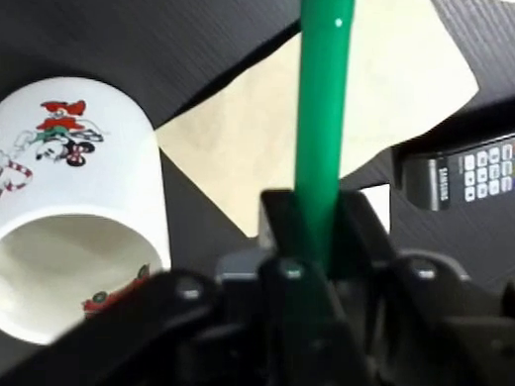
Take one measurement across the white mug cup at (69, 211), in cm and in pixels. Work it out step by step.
True size ≈ 13.3 cm
Opposite edges: (19, 340), (117, 90)
Size in the image = √((117 − 19)² + (340 − 90)²) = 269 px
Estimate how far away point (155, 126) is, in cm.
41.1
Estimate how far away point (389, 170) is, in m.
0.458
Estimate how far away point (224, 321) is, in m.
0.121
